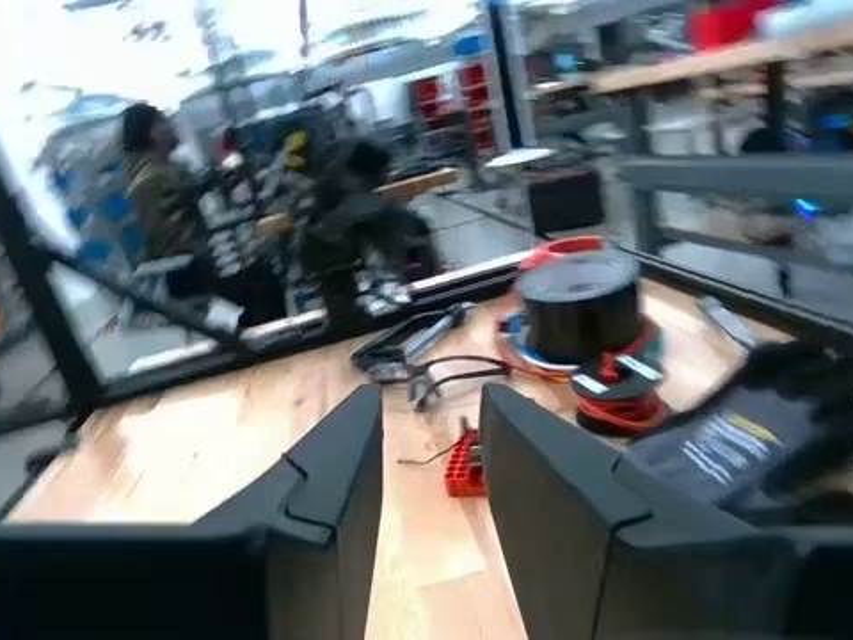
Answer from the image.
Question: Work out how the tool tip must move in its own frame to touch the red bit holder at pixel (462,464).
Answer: right 5.0 cm, down 18.6 cm and forward 24.9 cm

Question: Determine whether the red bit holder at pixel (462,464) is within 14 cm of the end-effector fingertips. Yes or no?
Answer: no

